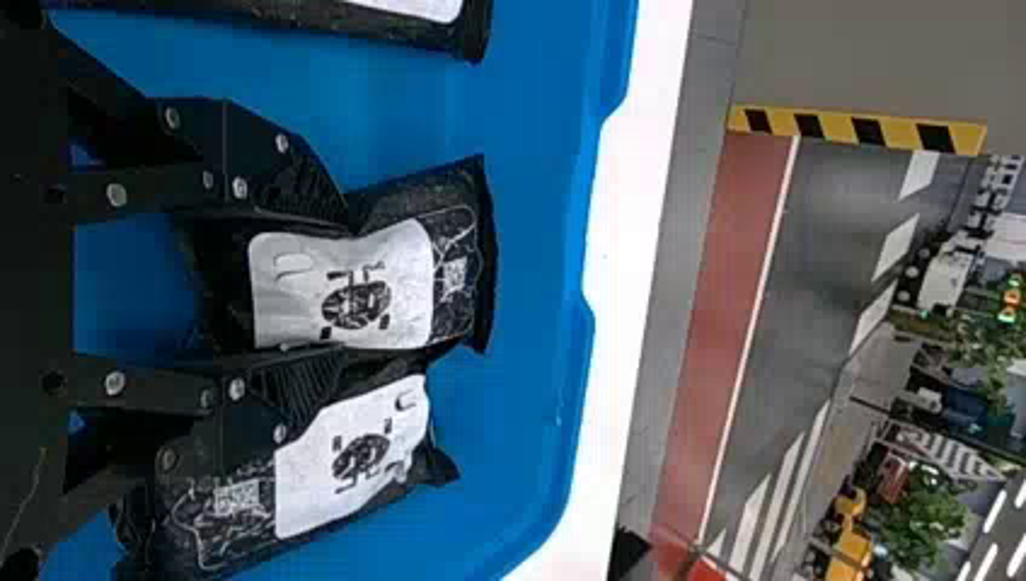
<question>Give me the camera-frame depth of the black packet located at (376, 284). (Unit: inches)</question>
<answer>8 in</answer>
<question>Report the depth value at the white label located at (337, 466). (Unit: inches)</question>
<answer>8 in</answer>
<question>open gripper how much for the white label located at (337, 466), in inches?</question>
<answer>3 in</answer>
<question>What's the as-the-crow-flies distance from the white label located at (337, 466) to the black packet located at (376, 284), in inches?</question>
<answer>3 in</answer>
